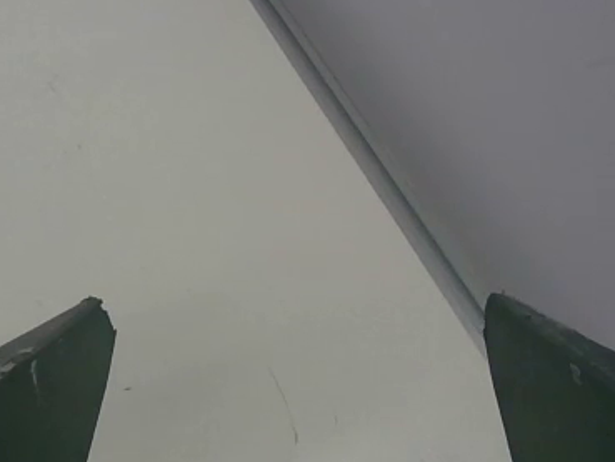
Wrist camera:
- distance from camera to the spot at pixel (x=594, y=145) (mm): 375
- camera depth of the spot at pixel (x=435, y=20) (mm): 463
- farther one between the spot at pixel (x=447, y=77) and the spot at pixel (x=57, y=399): spot at pixel (x=447, y=77)
